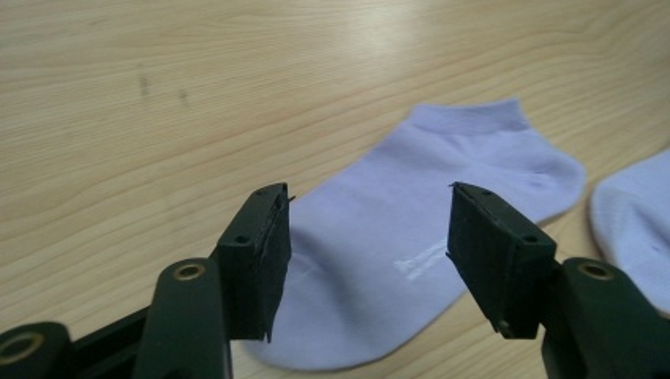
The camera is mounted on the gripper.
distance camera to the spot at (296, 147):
190 millimeters
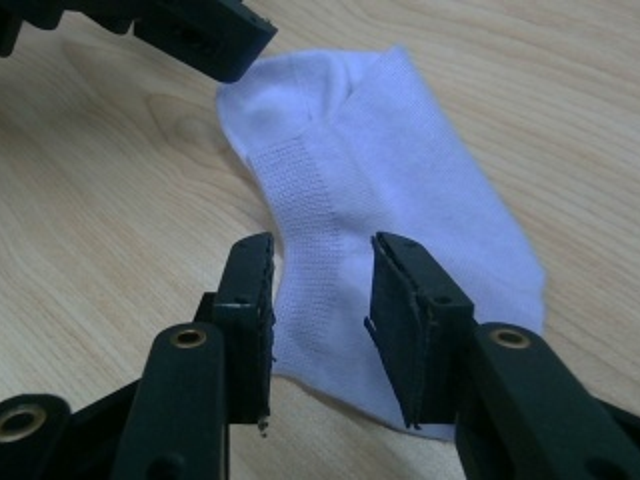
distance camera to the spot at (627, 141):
159 millimeters
